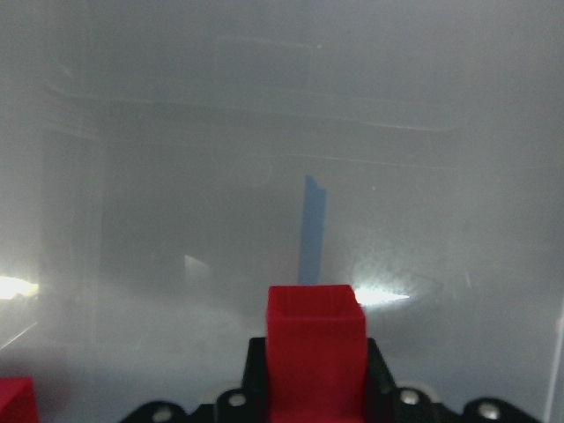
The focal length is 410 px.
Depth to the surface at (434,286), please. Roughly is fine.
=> 19 centimeters
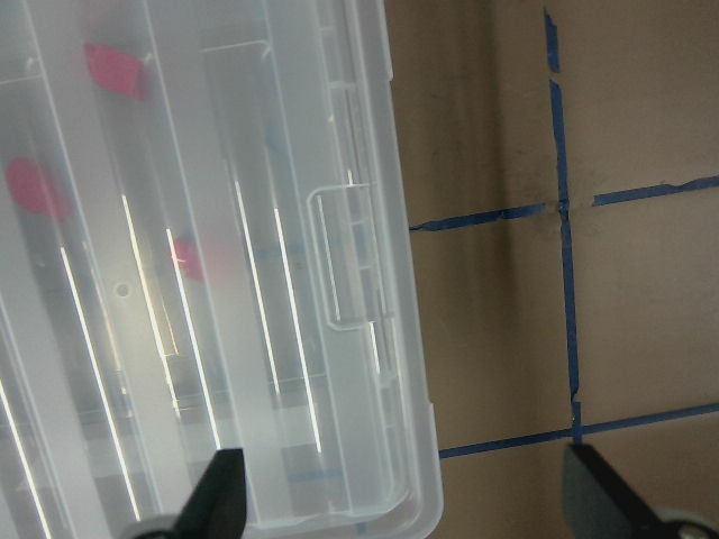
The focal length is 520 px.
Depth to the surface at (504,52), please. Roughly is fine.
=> 45 centimeters
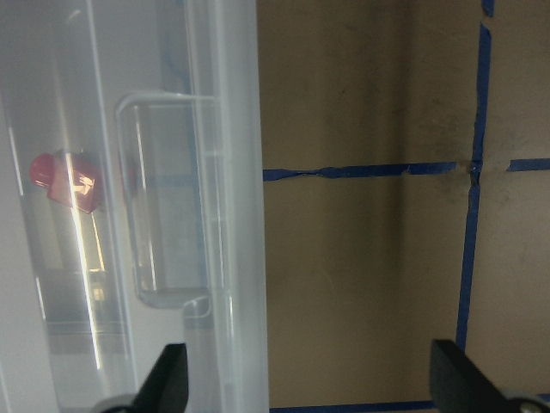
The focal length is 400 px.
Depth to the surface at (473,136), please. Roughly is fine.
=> 33 centimeters
